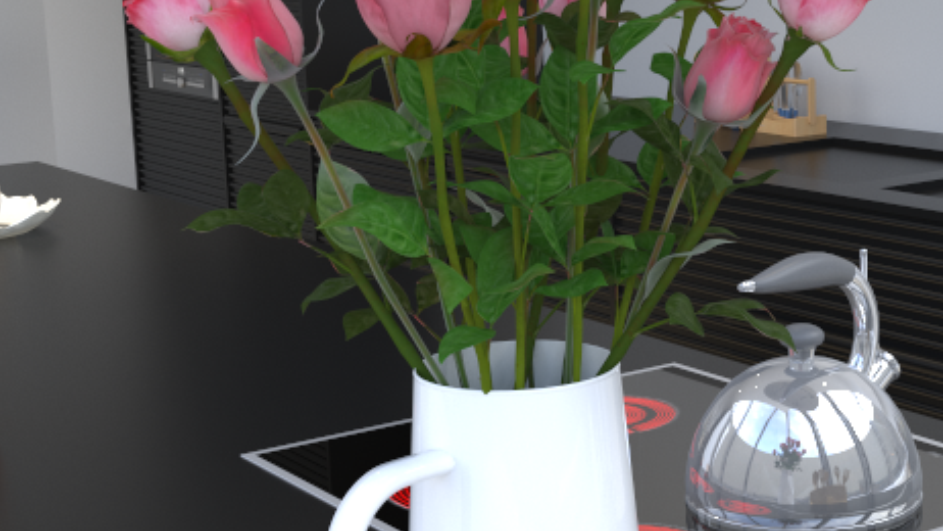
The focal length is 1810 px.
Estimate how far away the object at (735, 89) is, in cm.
461.2
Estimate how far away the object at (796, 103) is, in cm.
441.1
